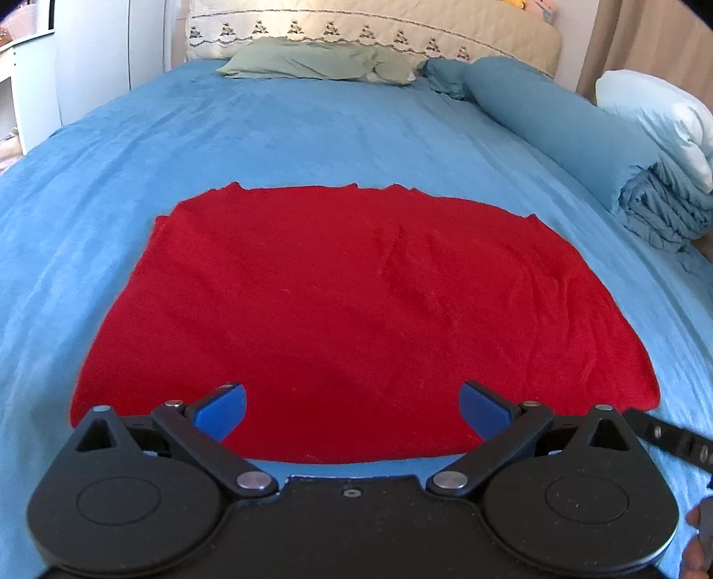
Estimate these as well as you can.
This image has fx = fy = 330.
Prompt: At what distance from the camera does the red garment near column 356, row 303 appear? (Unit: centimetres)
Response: It's about 24.1 centimetres away.

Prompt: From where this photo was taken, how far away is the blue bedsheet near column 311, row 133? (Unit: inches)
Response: It's about 19.5 inches away.

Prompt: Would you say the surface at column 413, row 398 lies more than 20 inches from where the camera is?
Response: no

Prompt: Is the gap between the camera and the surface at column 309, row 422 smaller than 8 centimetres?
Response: no

